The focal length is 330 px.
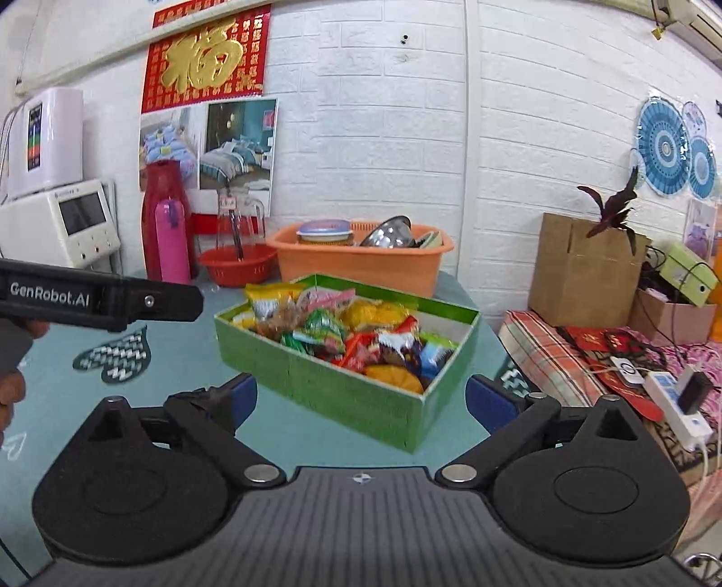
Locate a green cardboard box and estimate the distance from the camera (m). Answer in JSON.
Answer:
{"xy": [343, 388], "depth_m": 0.297}

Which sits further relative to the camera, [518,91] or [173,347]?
[518,91]

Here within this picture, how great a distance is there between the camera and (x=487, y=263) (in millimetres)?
789

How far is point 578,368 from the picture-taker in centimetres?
52.3

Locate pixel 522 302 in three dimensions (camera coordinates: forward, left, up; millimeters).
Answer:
(820, -419, -25)

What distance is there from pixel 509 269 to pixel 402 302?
448mm

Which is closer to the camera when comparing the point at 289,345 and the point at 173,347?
the point at 289,345

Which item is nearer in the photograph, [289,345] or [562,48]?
[289,345]

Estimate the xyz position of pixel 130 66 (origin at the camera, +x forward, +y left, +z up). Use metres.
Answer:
(0.608, 0.649, 0.633)

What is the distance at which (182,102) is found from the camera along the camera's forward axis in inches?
25.60

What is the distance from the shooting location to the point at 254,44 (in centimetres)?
60.5

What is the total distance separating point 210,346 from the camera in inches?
17.74

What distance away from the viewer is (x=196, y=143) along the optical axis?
0.68 metres

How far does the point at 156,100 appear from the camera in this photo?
2.119 feet

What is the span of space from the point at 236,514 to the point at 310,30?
0.86 m

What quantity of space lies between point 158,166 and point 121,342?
39.9cm

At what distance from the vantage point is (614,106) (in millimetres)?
610

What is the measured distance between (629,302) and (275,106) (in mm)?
956

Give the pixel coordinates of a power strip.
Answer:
(673, 402)
